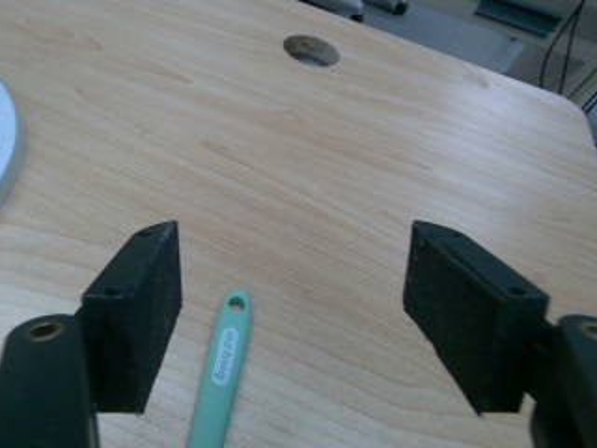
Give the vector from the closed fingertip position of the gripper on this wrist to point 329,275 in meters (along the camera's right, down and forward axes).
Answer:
(0.017, 0.020, 0.096)

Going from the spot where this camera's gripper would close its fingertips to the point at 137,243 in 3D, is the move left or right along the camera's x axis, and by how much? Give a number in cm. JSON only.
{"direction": "left", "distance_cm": 3.3}

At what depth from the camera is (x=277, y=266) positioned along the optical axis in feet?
0.670

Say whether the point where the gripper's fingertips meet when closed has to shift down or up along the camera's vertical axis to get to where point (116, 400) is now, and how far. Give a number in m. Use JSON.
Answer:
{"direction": "down", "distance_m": 0.026}

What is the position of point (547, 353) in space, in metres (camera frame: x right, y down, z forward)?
(0.041, 0.021, 0.071)

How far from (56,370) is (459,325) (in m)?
0.072

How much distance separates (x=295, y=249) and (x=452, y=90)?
0.781 feet

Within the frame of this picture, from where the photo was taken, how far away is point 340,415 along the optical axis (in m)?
0.168

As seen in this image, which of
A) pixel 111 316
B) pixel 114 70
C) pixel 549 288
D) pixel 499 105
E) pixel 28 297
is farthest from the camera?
pixel 499 105

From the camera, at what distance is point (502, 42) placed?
6.322 ft

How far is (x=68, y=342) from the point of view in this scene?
59 mm

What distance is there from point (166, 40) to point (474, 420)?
0.314m

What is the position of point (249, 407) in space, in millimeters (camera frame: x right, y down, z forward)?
(-20, 73, 159)

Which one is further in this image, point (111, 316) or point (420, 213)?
point (420, 213)

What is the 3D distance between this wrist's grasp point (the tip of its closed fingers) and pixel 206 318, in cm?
8.4

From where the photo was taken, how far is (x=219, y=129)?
10.07 inches

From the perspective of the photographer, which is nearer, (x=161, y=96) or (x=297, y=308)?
(x=297, y=308)

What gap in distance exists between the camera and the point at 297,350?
0.589 ft

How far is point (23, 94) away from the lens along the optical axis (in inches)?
9.14

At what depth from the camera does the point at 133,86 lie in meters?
0.262

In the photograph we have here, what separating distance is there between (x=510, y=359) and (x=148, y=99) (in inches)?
9.87

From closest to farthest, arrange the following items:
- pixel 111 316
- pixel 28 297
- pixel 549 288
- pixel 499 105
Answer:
pixel 111 316 → pixel 28 297 → pixel 549 288 → pixel 499 105

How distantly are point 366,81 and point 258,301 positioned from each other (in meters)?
0.225

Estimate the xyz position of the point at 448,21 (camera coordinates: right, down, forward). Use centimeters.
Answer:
(68.9, -93.8, 193.9)

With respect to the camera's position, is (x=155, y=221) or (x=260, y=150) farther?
(x=260, y=150)

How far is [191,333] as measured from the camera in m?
0.171

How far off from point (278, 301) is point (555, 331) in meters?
0.133
